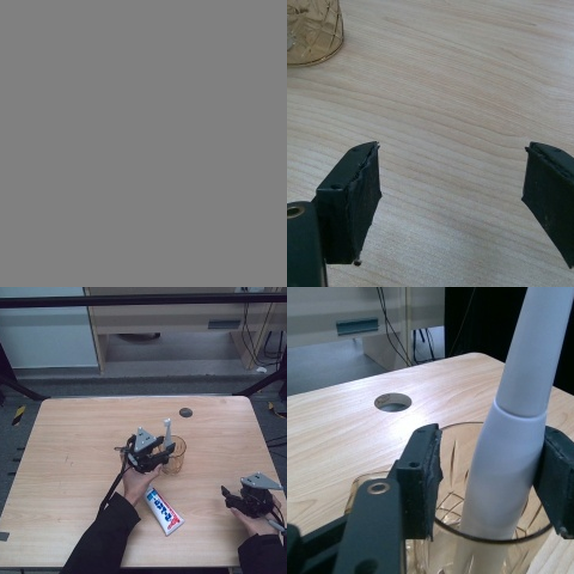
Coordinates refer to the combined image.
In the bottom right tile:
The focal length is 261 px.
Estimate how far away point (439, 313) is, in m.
1.520
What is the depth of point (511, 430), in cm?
8.1
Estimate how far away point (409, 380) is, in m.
0.404
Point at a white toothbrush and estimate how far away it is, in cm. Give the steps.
Pixel: (516, 435)
Opposite edges: (493, 403), (546, 417)
Size in pixels = √((546 − 493)² + (417 − 403)²) = 55 px
Physical size ≈ 1.7 cm
Distance from the camera = focal length × physical size / size in pixels = 261 × 1.7 / 55 = 8.1 cm
